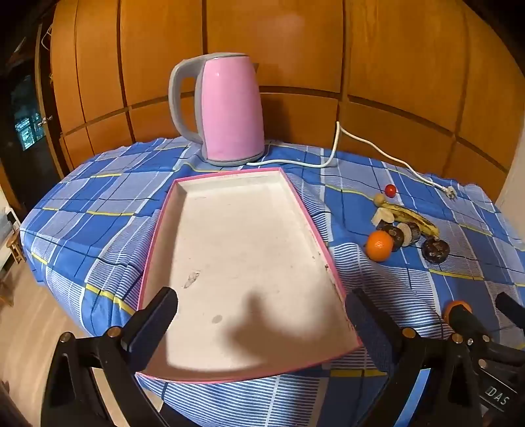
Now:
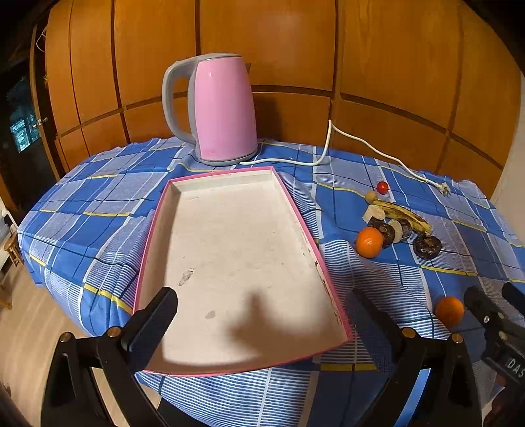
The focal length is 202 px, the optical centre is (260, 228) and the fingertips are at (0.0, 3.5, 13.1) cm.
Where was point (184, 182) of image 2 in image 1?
[190, 182]
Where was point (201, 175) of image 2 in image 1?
[208, 175]
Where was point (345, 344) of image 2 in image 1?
[356, 350]
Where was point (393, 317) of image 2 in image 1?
[403, 322]
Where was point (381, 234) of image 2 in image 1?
[390, 237]
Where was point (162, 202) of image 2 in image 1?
[167, 202]
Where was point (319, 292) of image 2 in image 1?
[329, 297]
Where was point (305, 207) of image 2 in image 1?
[314, 209]
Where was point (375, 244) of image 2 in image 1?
[385, 247]
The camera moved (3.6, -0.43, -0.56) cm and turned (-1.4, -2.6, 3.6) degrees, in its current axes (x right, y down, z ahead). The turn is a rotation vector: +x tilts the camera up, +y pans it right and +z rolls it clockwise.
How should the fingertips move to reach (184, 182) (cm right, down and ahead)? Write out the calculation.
Match in image 1: (190, 182)
Lens distortion: too large to triangulate
Depth ~ 32.9 cm
Right of the camera ~ -13.3 cm
Down from the camera ~ -8.1 cm
Offset = (right, down, depth) - fingertips = (-13.3, -8.1, 32.9) - (0.0, 3.5, 13.1) = (-13.3, -11.6, 19.8) cm
Between the fingers? no
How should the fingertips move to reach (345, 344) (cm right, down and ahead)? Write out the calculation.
Match in image 1: (356, 350)
Lens distortion: too large to triangulate
Depth ~ 15.7 cm
Right of the camera ~ 8.0 cm
Down from the camera ~ 11.0 cm
Offset = (right, down, depth) - fingertips = (8.0, 11.0, 15.7) - (0.0, 3.5, 13.1) = (8.0, 7.5, 2.6) cm
Between the fingers? no
